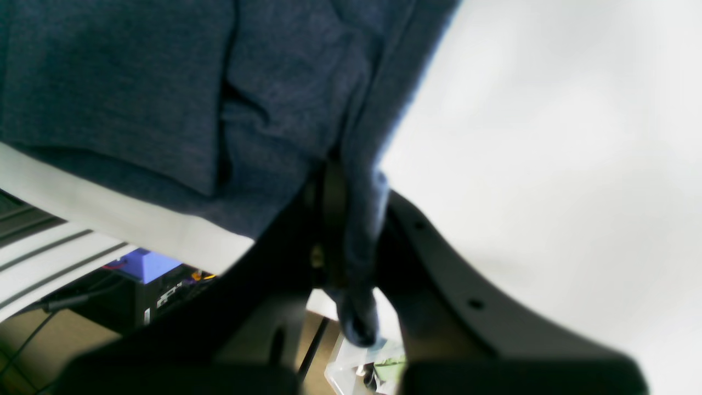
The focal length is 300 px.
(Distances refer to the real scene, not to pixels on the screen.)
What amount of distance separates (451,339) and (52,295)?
14.52 inches

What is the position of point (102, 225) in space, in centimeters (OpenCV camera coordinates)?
(-14.6, 1.6, 17.5)

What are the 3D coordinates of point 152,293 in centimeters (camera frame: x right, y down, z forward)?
(-41.7, 19.9, 62.5)

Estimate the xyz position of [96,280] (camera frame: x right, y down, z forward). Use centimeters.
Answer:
(-27.0, 8.8, 31.6)

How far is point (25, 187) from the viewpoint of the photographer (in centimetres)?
18.1

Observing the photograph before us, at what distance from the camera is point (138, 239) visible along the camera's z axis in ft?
0.562

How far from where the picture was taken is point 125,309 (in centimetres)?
58.3

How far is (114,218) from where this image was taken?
0.556 ft

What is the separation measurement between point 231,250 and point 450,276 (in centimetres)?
12.5

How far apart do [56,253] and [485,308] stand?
0.344m

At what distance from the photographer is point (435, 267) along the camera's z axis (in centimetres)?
6.8

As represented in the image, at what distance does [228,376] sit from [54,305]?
1.204ft

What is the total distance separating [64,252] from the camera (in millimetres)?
261

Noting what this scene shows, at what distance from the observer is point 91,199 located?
0.555 ft

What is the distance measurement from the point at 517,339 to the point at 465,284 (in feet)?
0.049

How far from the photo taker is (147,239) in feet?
0.554

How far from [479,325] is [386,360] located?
3.079ft

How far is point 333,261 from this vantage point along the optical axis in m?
0.096
